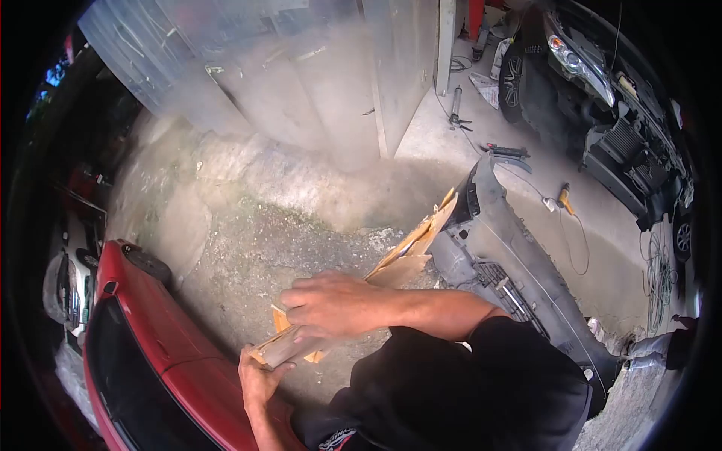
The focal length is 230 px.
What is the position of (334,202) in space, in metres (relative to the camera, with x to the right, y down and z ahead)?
(-0.176, -0.249, 1.715)

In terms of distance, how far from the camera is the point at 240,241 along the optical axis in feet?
6.228

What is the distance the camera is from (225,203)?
82.12 inches

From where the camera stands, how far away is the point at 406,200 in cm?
156.9

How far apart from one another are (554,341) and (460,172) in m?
1.420

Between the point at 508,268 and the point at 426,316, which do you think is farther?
the point at 508,268

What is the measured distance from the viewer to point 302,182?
1813 mm

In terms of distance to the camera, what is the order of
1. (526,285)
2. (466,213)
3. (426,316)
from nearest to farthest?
1. (426,316)
2. (466,213)
3. (526,285)

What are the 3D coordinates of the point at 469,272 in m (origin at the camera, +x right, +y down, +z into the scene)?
(0.719, 0.238, 1.342)

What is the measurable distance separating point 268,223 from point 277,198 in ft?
0.754

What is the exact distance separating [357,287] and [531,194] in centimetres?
169.6

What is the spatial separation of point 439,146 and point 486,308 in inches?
61.54

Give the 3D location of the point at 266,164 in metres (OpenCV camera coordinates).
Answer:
(-0.866, -0.661, 1.974)

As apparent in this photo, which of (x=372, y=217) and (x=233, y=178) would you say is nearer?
(x=372, y=217)

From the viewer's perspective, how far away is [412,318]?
0.291 m

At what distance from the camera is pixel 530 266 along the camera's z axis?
45.09 inches

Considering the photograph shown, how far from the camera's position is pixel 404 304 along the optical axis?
0.294 meters

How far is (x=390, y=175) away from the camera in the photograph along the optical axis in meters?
1.648

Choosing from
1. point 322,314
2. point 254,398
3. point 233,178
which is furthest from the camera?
point 233,178

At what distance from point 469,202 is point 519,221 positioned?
523 millimetres

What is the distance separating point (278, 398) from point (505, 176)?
7.723 feet

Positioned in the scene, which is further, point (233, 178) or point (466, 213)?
point (233, 178)

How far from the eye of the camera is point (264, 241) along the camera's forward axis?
6.001ft
